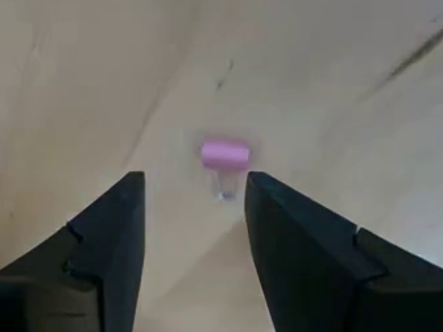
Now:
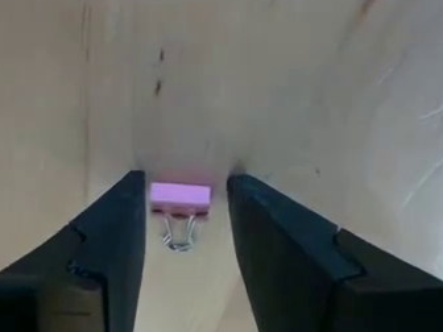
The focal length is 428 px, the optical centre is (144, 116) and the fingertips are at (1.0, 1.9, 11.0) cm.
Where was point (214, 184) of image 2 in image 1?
[253, 147]
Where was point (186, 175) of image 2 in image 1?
[233, 136]
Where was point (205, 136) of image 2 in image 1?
[251, 117]
